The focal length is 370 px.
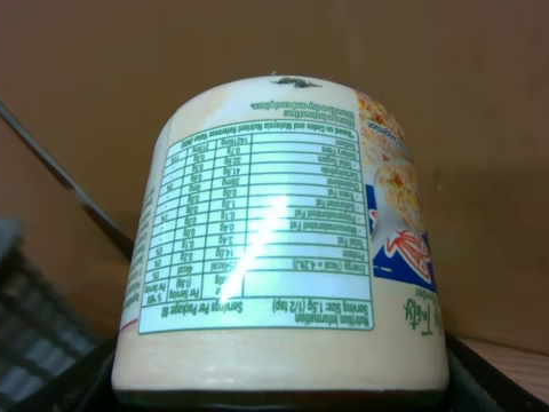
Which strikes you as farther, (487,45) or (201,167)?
(487,45)

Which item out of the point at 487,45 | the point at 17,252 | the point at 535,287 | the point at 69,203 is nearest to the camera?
the point at 487,45

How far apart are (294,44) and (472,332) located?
34.4 cm

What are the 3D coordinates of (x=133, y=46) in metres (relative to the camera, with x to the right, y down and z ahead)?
(-0.135, -0.153, 0.359)

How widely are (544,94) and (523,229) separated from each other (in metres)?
0.110

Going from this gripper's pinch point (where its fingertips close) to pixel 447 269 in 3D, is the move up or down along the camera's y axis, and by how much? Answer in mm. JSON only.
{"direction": "down", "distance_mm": 25}

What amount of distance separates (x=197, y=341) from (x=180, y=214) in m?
0.024

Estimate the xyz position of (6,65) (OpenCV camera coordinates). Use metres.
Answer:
(-0.358, -0.187, 0.507)

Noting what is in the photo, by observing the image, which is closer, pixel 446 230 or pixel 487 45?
pixel 487 45

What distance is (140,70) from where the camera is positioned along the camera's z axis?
376mm

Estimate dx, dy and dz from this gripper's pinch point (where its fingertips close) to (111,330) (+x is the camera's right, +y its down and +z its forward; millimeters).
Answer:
(-269, 168, 521)

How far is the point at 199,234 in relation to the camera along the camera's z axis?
0.069 meters

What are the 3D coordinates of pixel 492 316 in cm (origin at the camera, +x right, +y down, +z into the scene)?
(21.5, 10.9, 35.4)

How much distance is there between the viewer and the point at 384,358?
0.198ft

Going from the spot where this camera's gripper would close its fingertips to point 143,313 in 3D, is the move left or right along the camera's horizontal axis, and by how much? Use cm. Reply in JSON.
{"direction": "left", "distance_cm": 2.8}

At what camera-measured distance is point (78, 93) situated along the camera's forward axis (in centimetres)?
46.2

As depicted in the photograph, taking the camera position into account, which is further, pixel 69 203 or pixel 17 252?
pixel 69 203

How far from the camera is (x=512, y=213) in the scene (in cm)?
26.6

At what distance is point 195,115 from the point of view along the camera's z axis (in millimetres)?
84

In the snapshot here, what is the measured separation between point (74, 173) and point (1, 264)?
293 millimetres

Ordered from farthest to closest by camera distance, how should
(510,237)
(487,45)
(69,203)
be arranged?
(69,203), (510,237), (487,45)

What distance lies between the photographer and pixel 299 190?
0.069 meters

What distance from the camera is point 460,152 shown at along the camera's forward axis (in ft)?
0.838

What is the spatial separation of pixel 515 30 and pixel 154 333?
0.758 ft

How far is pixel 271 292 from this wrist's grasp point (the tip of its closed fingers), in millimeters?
39

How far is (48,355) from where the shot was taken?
438mm
